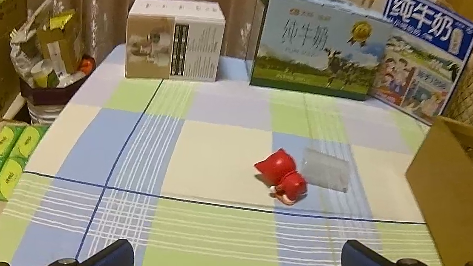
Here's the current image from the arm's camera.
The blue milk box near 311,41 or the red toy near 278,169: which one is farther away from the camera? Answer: blue milk box
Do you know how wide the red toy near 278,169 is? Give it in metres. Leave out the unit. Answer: 0.039
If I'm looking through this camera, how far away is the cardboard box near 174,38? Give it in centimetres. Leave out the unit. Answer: 54.4
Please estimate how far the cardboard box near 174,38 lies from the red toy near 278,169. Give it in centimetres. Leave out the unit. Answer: 32.1
